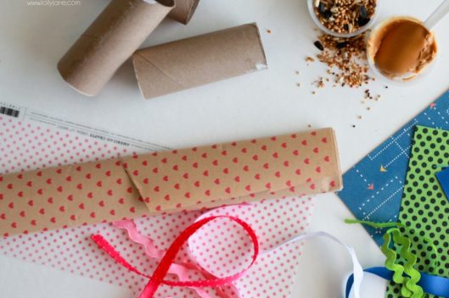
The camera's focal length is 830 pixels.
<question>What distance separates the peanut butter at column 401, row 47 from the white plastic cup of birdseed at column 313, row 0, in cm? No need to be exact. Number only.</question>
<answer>8</answer>
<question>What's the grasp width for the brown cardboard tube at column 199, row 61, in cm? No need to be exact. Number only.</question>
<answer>4</answer>
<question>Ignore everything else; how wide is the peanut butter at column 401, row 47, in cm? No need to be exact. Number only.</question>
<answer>5</answer>
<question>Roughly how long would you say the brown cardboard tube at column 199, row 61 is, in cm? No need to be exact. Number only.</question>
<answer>10</answer>
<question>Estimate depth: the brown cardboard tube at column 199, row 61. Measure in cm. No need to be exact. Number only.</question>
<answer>65</answer>
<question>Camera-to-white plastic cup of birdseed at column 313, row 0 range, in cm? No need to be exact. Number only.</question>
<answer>67</answer>
